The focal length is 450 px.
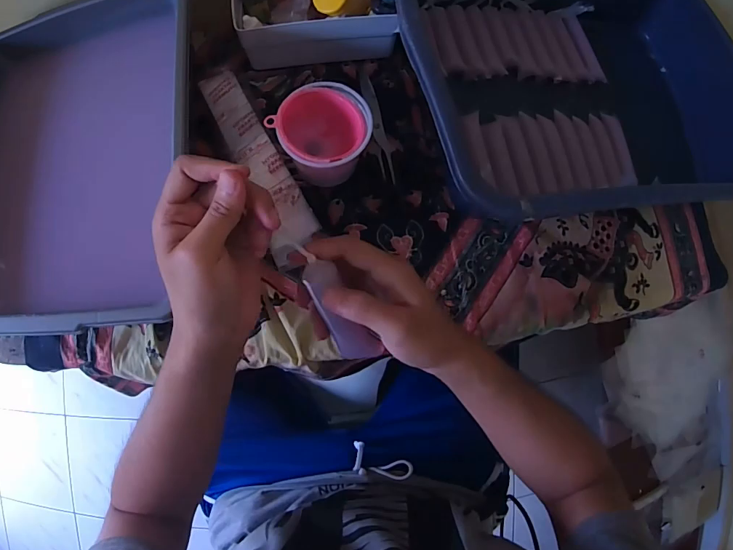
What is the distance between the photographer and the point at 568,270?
47.2 cm

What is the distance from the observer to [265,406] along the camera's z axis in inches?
24.83

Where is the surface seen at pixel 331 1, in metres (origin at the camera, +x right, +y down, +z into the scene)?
(-0.025, -0.294, 0.417)

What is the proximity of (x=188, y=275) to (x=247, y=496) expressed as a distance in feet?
1.224

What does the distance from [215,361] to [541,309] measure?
34.4cm

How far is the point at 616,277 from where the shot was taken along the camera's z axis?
47.9 cm

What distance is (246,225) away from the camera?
0.262 m

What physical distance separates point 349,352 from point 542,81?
42.3 cm

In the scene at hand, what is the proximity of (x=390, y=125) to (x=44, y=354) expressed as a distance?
480 millimetres

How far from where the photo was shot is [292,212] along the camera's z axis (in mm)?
448

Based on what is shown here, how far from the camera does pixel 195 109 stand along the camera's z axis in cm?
46.3

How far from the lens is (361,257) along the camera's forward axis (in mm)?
311

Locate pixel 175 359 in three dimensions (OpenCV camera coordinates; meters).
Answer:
(-0.124, 0.058, 0.273)

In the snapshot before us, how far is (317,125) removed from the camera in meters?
0.416

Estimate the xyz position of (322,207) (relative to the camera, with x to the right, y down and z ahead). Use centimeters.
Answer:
(-4.7, -7.2, 46.9)

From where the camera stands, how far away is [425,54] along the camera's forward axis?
0.352 m
